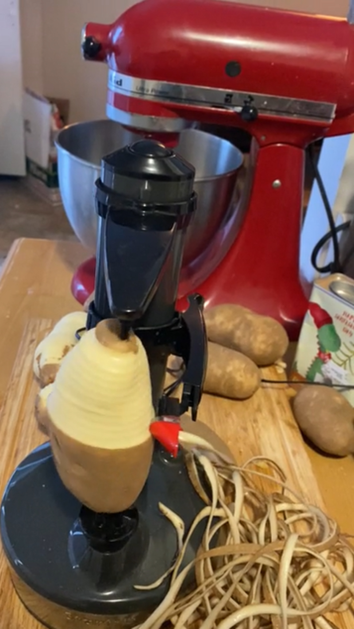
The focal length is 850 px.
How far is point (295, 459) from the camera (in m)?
0.823
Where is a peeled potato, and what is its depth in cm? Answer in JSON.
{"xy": [103, 419], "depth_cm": 60.9}
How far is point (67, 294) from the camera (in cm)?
102.7
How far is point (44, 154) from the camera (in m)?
2.015
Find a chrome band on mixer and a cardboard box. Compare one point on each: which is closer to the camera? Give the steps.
Chrome band on mixer: at (219, 98), depth ≈ 87.3 cm
Cardboard box: at (43, 141), depth ≈ 201.4 cm
Depths: 87.3 < 201.4
Closer: chrome band on mixer
